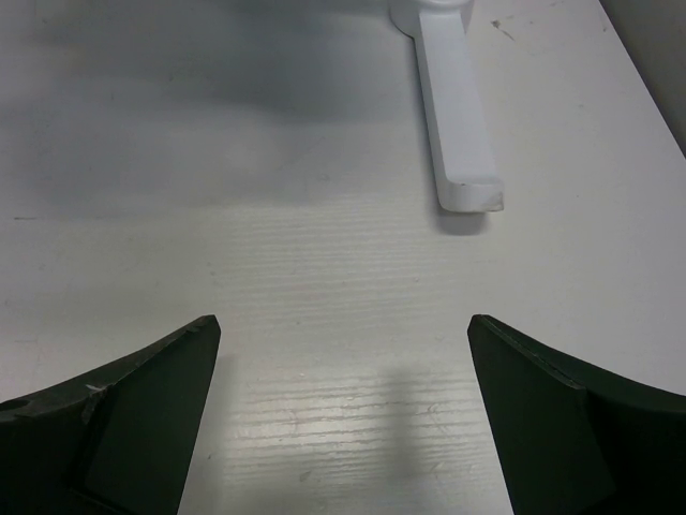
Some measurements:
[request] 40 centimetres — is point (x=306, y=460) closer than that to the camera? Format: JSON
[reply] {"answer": true}
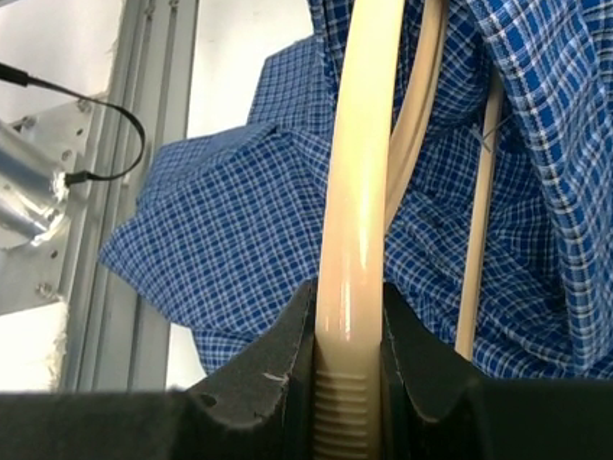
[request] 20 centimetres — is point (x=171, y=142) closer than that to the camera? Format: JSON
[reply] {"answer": false}
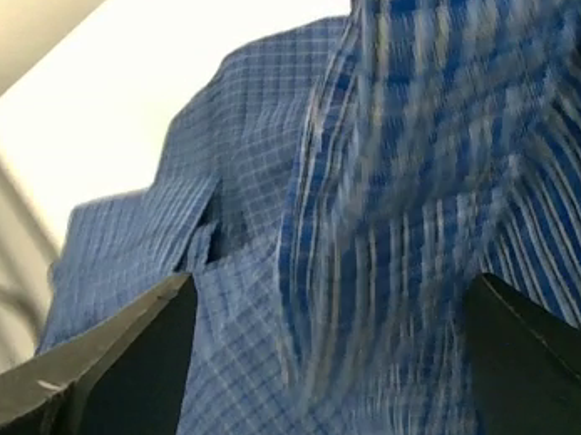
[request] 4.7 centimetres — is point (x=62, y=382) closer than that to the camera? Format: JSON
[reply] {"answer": false}
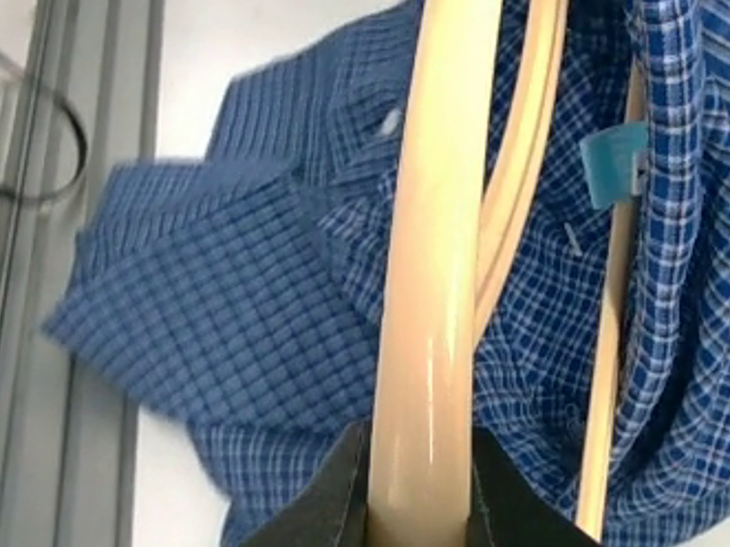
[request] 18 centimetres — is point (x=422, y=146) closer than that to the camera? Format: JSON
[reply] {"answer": true}
